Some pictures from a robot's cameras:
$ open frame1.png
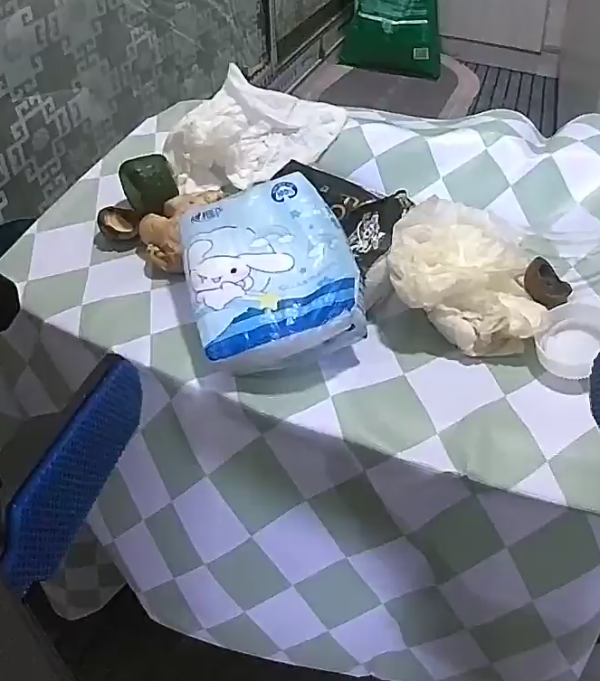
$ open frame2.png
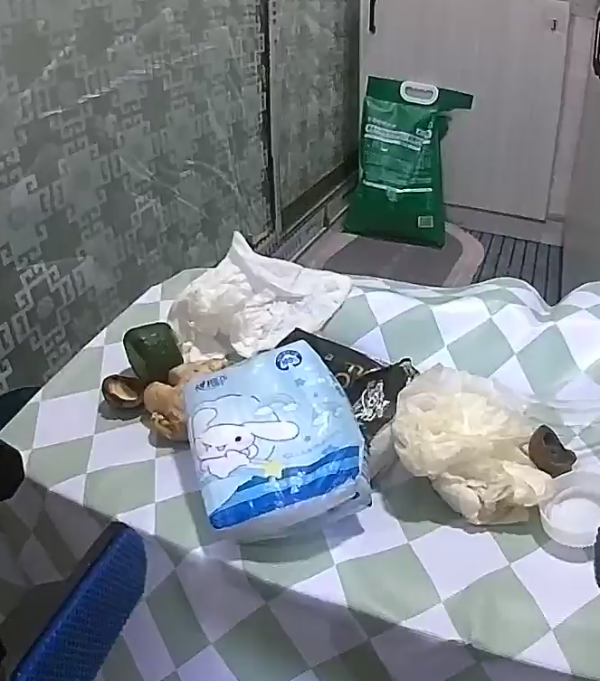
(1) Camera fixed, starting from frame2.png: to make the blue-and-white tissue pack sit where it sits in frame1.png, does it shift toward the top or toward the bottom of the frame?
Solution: toward the top
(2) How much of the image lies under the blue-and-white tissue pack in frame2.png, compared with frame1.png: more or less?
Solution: less
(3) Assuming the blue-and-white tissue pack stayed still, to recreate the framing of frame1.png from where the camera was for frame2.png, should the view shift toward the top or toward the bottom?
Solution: toward the bottom
